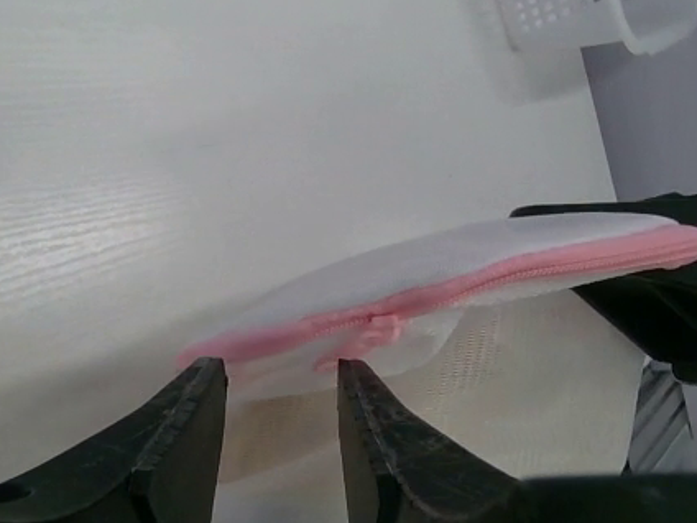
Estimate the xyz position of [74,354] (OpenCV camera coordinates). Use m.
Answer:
(-0.114, 0.039, 0.259)

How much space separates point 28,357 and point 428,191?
30.0cm

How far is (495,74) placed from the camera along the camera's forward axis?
56.5 centimetres

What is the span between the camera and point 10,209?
0.249 m

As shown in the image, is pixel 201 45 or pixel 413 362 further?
pixel 201 45

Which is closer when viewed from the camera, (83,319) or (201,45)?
(83,319)

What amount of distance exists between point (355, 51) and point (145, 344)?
0.246m

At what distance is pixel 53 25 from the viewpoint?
0.904ft

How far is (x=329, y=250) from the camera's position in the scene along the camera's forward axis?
381 millimetres

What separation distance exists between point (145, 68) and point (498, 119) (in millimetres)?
338

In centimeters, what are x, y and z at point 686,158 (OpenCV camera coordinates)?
(37.2, -11.3, 74.0)

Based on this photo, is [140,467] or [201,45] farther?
[201,45]

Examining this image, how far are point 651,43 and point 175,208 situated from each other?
44.0 cm

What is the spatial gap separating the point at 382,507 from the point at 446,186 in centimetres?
43.2

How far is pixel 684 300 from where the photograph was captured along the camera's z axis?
0.173m

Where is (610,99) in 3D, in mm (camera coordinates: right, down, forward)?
(302, -186, 773)

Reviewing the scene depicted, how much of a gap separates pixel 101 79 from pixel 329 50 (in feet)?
0.539

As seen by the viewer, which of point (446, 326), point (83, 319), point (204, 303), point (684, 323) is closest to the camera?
point (446, 326)

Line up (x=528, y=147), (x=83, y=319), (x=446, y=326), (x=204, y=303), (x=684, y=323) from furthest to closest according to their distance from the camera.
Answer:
(x=528, y=147), (x=204, y=303), (x=83, y=319), (x=684, y=323), (x=446, y=326)

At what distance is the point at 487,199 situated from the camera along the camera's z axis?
52.5 cm

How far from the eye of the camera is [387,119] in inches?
17.42

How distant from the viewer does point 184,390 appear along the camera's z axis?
4.53 inches

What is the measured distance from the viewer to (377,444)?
0.090 m
